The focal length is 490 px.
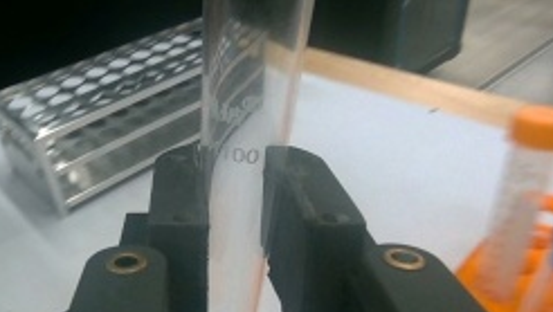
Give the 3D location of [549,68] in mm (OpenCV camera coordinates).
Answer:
(1093, -350, 2210)

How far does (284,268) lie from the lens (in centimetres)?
9.0

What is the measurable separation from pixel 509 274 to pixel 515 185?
0.043 meters

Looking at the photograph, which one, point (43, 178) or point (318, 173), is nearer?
point (318, 173)

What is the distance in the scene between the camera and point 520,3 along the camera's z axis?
9.566ft

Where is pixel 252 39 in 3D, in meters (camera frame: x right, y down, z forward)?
(-0.004, -0.017, 0.075)

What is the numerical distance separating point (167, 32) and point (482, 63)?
2.034 meters

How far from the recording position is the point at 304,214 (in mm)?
81

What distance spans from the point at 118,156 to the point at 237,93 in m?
0.323

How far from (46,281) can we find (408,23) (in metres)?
1.696

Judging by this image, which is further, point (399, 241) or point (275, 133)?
point (399, 241)

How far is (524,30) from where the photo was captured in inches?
101.31

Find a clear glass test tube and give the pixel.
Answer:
(252,93)

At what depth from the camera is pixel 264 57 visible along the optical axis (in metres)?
0.076

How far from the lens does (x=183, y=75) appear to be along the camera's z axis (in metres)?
0.397

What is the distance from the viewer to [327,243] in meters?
0.079

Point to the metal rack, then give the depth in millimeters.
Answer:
(106, 126), 372 millimeters

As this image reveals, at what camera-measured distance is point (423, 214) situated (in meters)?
0.356

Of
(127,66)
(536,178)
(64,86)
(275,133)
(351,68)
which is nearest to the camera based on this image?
(275,133)
